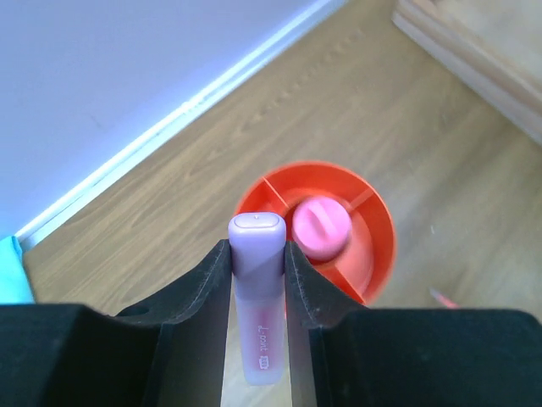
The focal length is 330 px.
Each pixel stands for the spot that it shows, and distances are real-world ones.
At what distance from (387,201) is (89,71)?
1.215 ft

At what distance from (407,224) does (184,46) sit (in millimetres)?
355

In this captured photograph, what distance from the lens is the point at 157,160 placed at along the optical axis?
1.486ft

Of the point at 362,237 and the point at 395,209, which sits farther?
the point at 395,209

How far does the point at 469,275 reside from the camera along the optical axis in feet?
1.199

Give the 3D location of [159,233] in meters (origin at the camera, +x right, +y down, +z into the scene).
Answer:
(-0.143, 0.033, 0.418)

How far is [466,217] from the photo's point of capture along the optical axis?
387 millimetres

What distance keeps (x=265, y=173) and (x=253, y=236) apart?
30.3 centimetres

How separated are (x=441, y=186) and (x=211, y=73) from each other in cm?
35.0

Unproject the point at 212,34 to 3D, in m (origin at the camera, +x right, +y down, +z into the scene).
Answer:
(-0.080, -0.229, 0.436)

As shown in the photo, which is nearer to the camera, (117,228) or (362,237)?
(362,237)

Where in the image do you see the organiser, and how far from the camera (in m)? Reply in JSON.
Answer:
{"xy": [373, 263], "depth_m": 0.326}

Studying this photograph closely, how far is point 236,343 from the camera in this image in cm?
36.7

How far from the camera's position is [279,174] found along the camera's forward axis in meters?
0.328

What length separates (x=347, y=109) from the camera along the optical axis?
450mm

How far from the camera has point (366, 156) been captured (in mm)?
425

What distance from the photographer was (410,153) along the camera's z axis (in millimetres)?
420

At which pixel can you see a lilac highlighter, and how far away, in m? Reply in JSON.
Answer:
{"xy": [257, 331], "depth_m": 0.164}

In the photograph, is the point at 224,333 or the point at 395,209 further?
the point at 395,209
